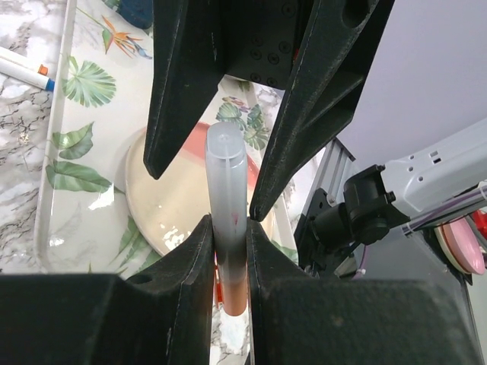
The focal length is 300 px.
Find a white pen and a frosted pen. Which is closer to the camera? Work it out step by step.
White pen: pixel (12, 70), depth ~ 28.8 cm
Frosted pen: pixel (225, 152), depth ~ 9.4 cm
Comparison: 9.4 < 28.8
Closer to the camera: frosted pen
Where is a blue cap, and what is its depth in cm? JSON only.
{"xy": [49, 87], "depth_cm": 30.9}
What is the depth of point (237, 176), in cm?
9.9
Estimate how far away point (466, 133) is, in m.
0.335
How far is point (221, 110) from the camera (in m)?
0.478
